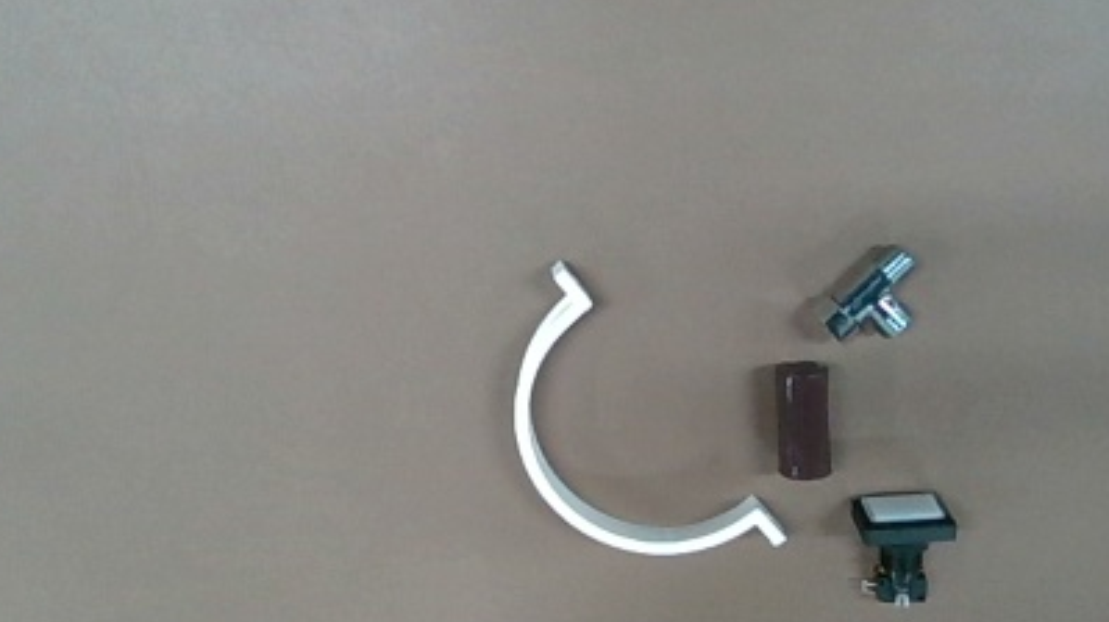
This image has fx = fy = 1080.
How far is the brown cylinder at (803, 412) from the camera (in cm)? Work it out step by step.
Real span ≈ 6.5 cm
Edge pixels: (803, 362), (803, 478)
Apparent span = 478 - 362 = 116 px
Distance from the camera = focal length · real span / apparent span = 1080 · 6.5 / 116 = 60.5 cm
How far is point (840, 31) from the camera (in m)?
0.57
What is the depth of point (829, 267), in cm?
59.3
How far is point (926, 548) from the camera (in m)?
0.62
